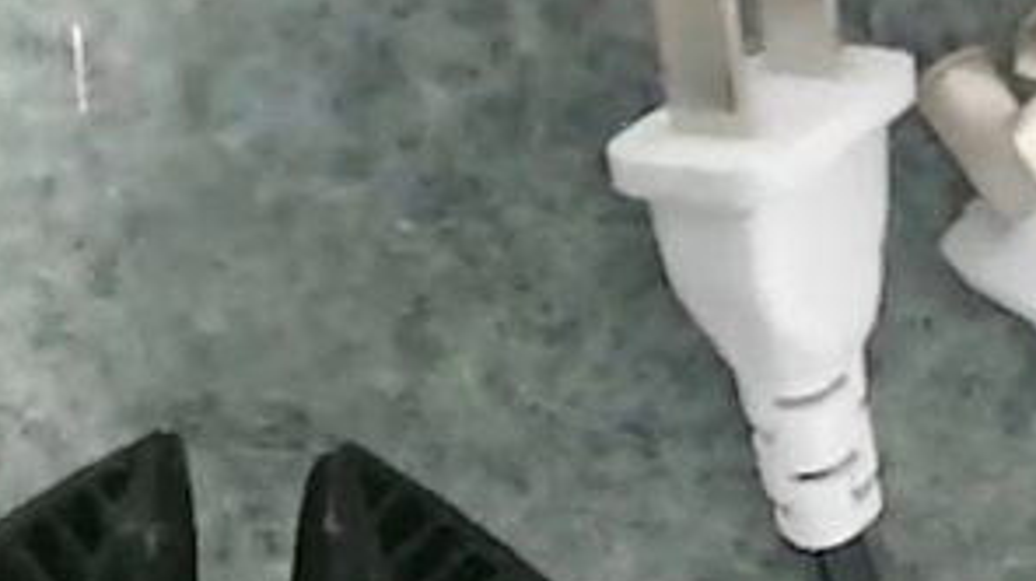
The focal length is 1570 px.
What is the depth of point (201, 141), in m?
0.13
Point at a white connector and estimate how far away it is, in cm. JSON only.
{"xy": [761, 166], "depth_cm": 11.3}
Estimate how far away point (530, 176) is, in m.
0.13
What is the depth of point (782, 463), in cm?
12.9
